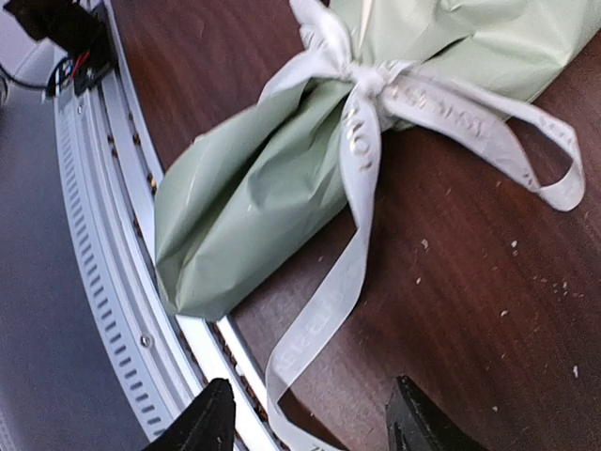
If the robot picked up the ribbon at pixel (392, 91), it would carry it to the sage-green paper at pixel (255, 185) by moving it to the left in the frame.
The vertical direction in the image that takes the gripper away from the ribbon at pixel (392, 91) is down.
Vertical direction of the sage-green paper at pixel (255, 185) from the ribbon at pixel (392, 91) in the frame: down
